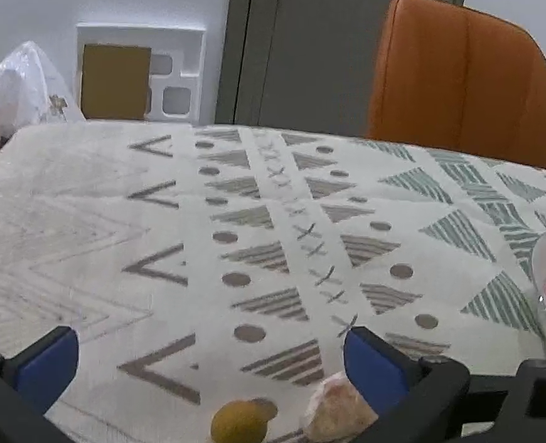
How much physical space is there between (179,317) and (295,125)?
63.40 inches

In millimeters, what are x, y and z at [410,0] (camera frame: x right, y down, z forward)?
(243, -371, 707)

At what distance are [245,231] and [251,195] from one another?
5.1cm

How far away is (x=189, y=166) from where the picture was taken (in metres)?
0.413

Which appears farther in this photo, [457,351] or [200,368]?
[457,351]

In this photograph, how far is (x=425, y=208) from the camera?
421mm

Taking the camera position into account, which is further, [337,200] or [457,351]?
[337,200]

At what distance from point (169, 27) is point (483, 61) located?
3.621 ft

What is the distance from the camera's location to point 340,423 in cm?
22.4

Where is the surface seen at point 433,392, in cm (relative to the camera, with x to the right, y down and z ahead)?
(3.3, 3.4, 8.5)

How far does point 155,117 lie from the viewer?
1.659 metres

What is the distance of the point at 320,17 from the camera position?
1571mm

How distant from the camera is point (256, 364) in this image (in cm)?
24.9

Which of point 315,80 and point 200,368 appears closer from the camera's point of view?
point 200,368

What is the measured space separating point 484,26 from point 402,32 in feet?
0.772

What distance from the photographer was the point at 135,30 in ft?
4.833

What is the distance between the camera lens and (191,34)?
4.997ft
